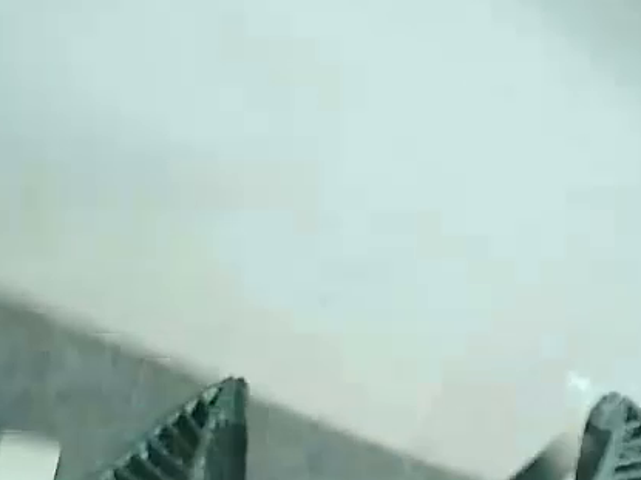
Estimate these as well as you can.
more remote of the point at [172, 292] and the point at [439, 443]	the point at [439, 443]
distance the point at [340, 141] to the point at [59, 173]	10.2 centimetres
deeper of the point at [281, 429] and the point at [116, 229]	the point at [281, 429]
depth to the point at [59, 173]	25.1 centimetres
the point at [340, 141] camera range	24.0 centimetres
